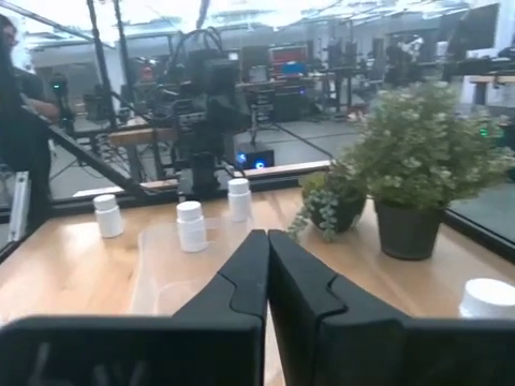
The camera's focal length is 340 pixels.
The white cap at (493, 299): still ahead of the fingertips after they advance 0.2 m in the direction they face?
No
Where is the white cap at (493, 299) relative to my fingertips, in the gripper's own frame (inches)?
7.4 in to the right, then 4.3 in down, then 4.6 in forward
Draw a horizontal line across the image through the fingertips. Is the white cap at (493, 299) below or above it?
Below
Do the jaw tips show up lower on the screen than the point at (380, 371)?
No
